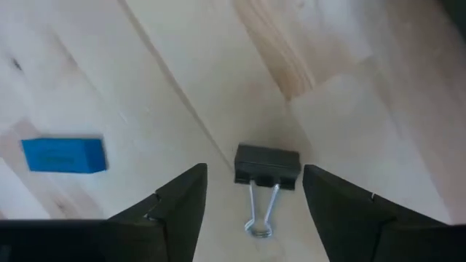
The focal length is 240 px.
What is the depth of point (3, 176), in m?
0.161
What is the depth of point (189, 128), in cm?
13.1
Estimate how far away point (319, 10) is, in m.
0.106
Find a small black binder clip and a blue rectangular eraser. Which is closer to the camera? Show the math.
Small black binder clip: at (267, 167), depth ≈ 11.7 cm
Blue rectangular eraser: at (63, 154), depth ≈ 14.1 cm
Depths: 11.7 < 14.1
Answer: small black binder clip
